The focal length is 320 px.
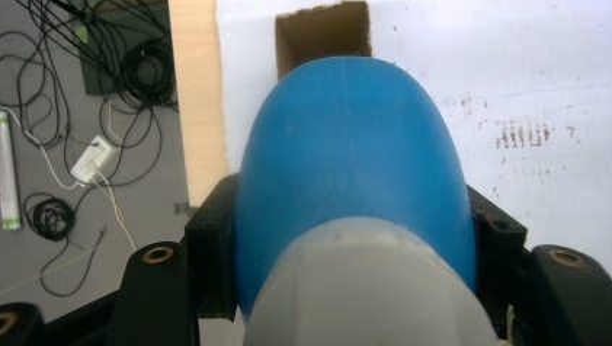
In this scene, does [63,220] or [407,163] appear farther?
[63,220]

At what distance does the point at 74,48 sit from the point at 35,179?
2.018 feet

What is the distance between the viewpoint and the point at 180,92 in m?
0.552

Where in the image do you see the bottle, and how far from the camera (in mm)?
(348,165), 73 mm

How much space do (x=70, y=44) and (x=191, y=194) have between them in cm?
125.9

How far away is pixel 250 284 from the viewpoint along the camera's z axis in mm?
76

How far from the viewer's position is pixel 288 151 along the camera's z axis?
77mm

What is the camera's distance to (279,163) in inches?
3.03

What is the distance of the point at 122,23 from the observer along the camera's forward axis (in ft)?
4.228

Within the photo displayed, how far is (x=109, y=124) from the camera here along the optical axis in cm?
134.8

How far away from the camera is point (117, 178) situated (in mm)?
1362

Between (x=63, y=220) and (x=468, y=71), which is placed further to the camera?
(x=63, y=220)

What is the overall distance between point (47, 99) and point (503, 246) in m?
1.801

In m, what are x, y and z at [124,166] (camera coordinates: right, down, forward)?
(-0.782, -0.028, 1.353)

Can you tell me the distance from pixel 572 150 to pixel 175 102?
4.189 feet

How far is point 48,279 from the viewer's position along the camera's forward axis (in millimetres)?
1451

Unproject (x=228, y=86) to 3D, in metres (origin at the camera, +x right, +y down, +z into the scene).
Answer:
(-0.127, -0.143, 0.522)

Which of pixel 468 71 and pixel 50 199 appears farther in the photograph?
pixel 50 199
